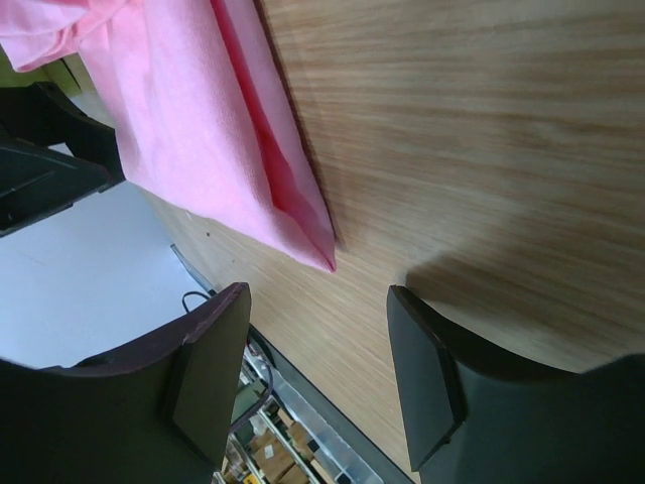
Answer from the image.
Say the depth of the pink t-shirt seen at (x=202, y=141). Answer in a sentence.
Answer: I'd estimate 0.144 metres.
Measure the sideways offset of the pink t-shirt seen at (x=202, y=141) from the jaws. Tell me briefly.
Answer: 0.042 metres to the left, roughly.
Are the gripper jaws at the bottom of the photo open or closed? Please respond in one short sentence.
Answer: The gripper jaws are open.
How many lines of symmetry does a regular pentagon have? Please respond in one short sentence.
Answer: A regular pentagon has five lines of symmetry.
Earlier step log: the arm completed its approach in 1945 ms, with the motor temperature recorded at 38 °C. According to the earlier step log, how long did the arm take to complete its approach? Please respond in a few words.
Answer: 1945 ms
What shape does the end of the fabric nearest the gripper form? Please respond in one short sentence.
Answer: The end of the fabric tapers to a pointed corner.
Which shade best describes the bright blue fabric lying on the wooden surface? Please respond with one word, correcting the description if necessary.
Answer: Pink
